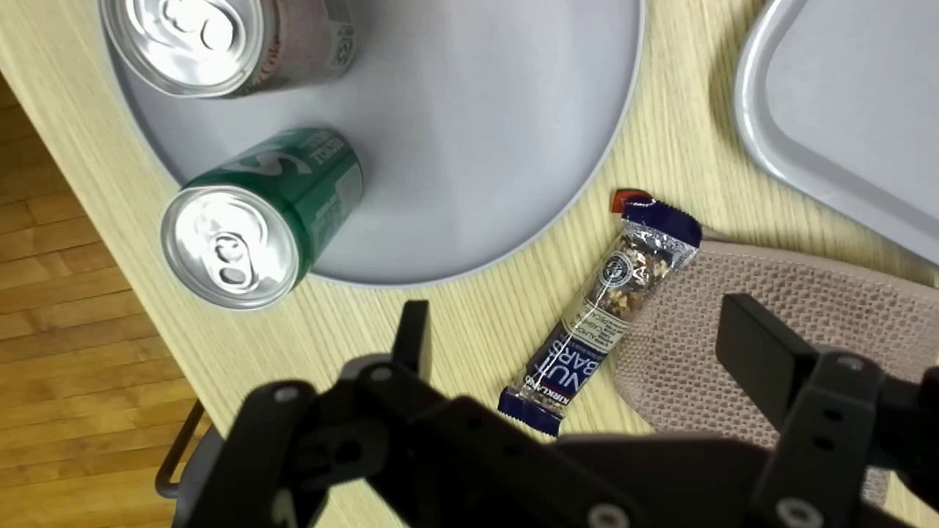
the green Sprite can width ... 2 inches
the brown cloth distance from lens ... 11 inches
